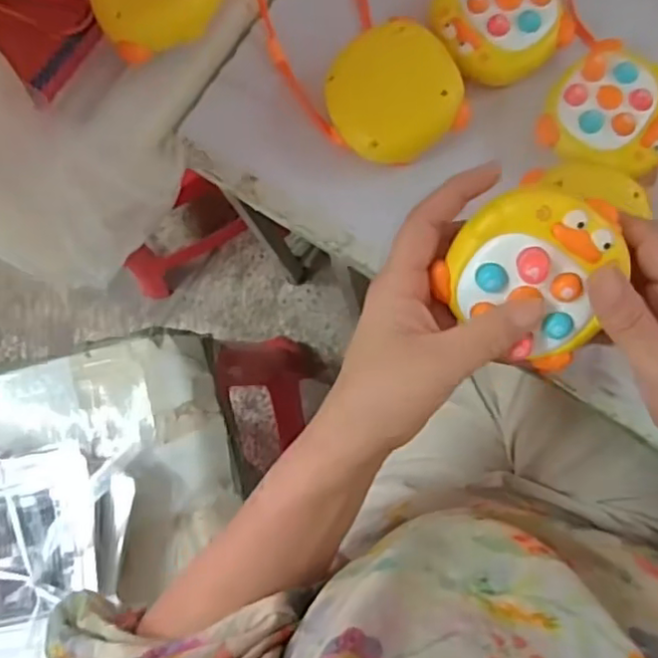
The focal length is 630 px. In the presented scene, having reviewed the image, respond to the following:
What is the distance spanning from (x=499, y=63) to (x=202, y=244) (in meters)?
0.860

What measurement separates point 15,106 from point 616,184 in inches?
13.45

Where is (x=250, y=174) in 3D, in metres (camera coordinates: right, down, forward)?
(-0.051, -0.105, 0.445)

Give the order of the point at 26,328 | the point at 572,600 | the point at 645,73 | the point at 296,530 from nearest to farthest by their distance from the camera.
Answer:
the point at 572,600, the point at 296,530, the point at 645,73, the point at 26,328

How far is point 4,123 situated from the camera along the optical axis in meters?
0.344

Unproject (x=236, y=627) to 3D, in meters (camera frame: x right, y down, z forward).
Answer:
(-0.046, 0.154, 0.327)

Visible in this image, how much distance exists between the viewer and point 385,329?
0.972 feet

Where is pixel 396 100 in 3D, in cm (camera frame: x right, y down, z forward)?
(4.5, -14.6, 40.4)

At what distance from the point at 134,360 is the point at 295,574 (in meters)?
0.360

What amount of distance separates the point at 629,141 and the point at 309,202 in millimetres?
212

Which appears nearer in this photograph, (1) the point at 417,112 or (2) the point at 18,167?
(2) the point at 18,167

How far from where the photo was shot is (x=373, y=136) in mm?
412

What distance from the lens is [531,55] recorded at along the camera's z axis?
0.413 m

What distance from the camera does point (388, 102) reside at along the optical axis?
1.329 ft

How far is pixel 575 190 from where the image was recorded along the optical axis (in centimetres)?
37.3

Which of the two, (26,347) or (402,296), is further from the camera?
(26,347)

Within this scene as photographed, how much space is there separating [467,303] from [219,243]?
3.144 feet

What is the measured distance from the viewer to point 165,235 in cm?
124.6

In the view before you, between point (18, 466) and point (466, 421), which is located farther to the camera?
point (18, 466)

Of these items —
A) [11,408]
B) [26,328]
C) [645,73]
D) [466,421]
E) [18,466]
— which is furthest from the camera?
[26,328]

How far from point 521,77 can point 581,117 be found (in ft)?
0.178

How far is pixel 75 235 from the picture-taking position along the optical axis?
0.399 meters

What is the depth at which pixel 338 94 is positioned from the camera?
16.26 inches
